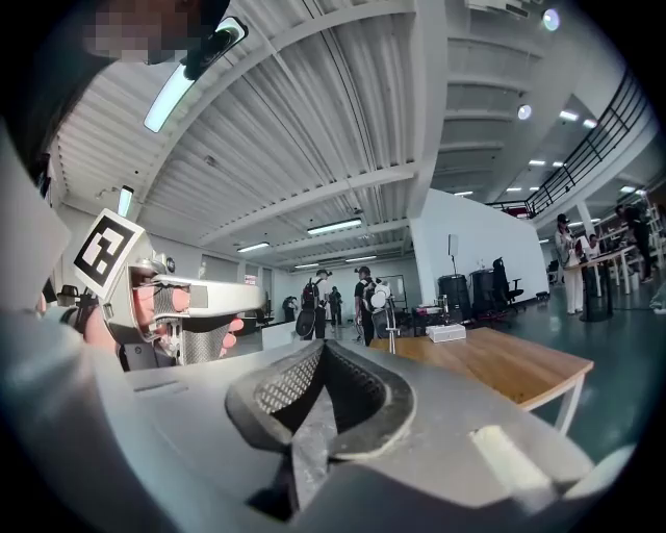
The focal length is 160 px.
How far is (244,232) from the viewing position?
3.929m

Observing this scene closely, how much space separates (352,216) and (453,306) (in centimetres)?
300.6

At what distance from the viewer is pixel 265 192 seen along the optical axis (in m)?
2.521

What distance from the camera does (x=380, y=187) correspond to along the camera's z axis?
2637 millimetres

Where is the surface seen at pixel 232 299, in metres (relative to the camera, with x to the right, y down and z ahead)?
(-0.094, 0.036, 0.135)

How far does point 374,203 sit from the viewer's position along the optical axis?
3143 millimetres

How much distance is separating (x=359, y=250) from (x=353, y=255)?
1.027ft

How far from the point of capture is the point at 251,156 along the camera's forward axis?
5.782 feet

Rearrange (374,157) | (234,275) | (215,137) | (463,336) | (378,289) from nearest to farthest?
(378,289), (463,336), (215,137), (374,157), (234,275)

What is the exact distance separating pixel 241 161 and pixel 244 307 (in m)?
2.491

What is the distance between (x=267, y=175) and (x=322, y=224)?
1984mm

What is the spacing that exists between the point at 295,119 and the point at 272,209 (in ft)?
5.744

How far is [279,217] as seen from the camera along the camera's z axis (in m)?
3.408

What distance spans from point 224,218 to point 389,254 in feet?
18.360

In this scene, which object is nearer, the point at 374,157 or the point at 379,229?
the point at 374,157

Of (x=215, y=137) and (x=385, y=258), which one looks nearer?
(x=215, y=137)

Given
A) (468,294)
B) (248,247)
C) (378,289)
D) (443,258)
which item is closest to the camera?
(378,289)

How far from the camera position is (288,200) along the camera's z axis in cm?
271.0

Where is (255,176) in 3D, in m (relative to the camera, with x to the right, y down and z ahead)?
(-1.163, -1.336, 2.137)

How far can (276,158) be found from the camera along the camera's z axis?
1.874 meters

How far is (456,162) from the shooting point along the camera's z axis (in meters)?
5.683

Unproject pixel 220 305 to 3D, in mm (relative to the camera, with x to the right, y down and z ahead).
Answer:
(-100, 39, 123)

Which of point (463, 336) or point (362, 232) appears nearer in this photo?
point (463, 336)
